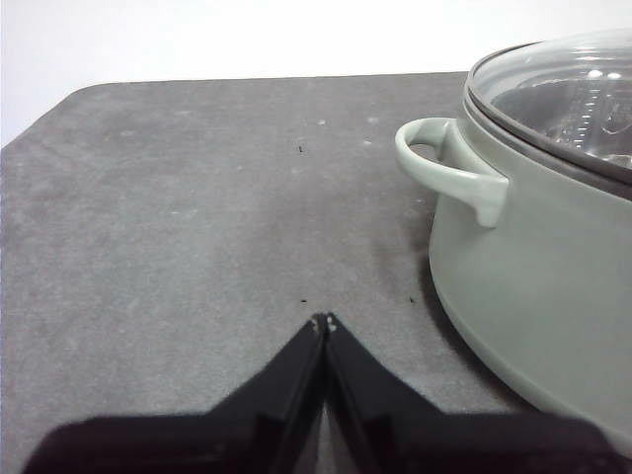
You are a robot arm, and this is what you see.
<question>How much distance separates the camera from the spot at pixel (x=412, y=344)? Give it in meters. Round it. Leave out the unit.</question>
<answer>0.27</answer>
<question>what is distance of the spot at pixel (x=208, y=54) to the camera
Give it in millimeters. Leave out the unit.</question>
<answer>702</answer>
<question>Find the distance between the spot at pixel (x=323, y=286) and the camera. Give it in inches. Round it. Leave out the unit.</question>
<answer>12</answer>
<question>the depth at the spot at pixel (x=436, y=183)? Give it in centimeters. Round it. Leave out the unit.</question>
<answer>19</answer>
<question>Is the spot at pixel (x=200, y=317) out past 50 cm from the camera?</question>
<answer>nope</answer>
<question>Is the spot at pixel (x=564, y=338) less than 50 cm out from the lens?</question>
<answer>yep</answer>
